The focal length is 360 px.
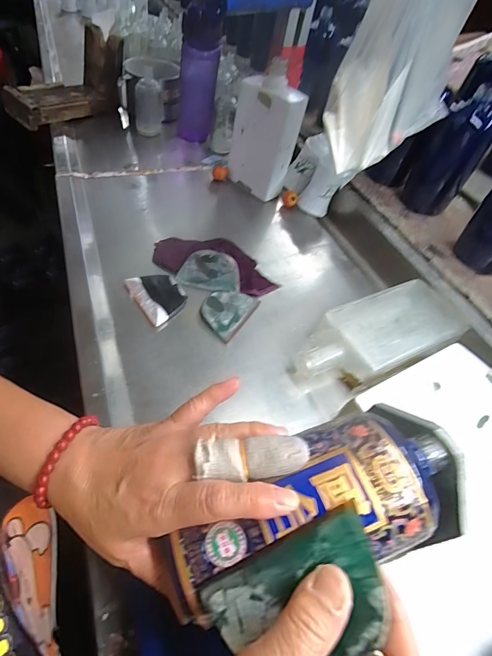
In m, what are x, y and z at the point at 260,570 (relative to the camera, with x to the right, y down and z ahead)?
(0.006, 0.131, 0.211)

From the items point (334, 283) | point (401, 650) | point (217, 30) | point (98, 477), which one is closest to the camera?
point (401, 650)

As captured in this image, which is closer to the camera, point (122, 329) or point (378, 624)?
point (378, 624)

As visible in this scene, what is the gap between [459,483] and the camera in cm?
27.3

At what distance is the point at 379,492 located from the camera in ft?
0.756

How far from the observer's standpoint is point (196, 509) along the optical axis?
21.1 centimetres

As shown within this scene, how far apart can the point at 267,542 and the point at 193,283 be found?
1.105 ft

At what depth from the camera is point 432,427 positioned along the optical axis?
0.283 meters

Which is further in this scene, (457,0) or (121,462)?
(457,0)

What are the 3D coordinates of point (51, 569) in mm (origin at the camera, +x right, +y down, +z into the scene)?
(-160, 196, 295)

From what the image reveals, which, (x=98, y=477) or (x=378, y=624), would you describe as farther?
(x=98, y=477)

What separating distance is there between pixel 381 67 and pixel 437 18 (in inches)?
2.61

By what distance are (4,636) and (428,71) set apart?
2.050ft

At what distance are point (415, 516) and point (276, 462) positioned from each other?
0.277 ft

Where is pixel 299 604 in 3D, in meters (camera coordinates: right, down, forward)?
(0.024, 0.132, 0.189)

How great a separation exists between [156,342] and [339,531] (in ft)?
0.904

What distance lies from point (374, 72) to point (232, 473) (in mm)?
423

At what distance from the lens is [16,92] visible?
2.097ft

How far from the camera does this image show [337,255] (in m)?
0.602

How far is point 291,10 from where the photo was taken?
0.499 metres

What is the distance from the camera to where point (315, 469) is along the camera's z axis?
0.777 feet

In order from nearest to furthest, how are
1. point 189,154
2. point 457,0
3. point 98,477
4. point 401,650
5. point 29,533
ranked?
point 401,650 → point 98,477 → point 29,533 → point 457,0 → point 189,154

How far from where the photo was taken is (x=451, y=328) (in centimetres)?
47.5
